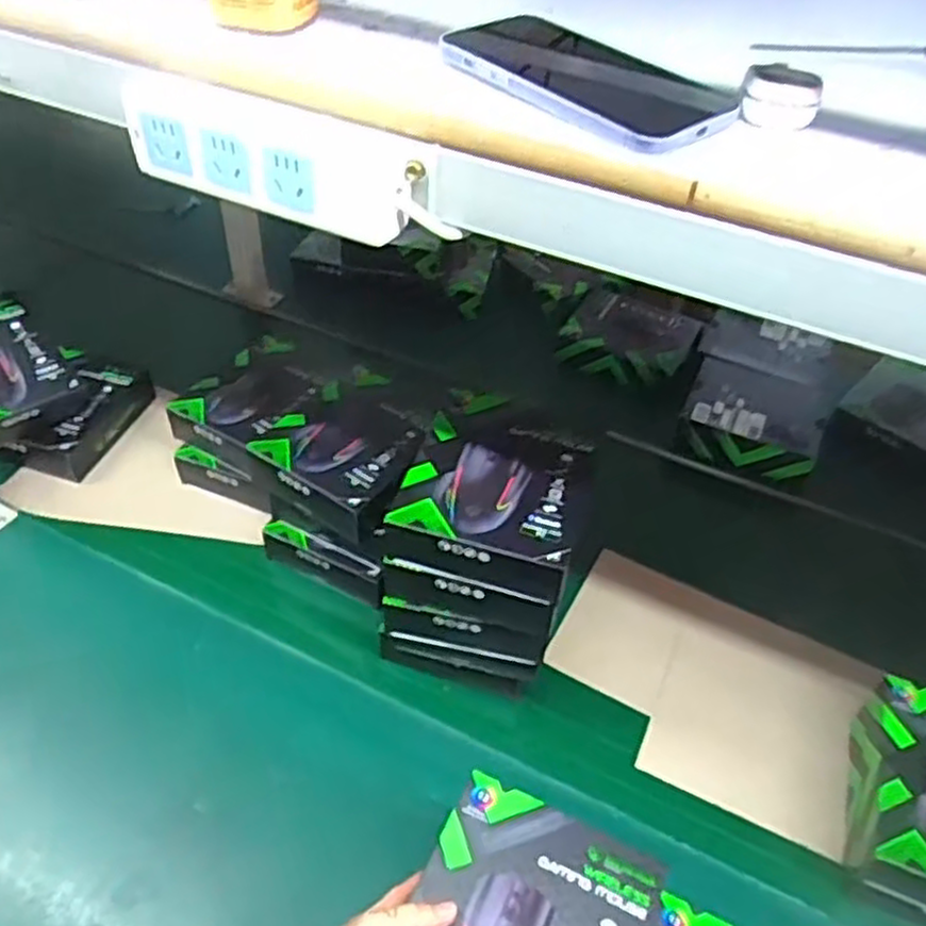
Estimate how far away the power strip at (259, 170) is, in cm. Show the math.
Opposite edges: (124, 111), (396, 194)
Actual span ≈ 15.9 cm
Span in the image = √((396 - 124)² + (194 - 111)²) = 284 px
Focal length ≈ 810 px
Depth = focal length · actual span / span in the image = 810 · 15.9 / 284 = 45.3 cm
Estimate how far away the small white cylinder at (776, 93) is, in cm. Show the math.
Opposite edges: (740, 98), (822, 97)
Actual span ≈ 4.2 cm
Span in the image = √((822 - 740)² + (98 - 97)²) = 82 px
Depth = focal length · actual span / span in the image = 810 · 4.2 / 82 = 41.5 cm
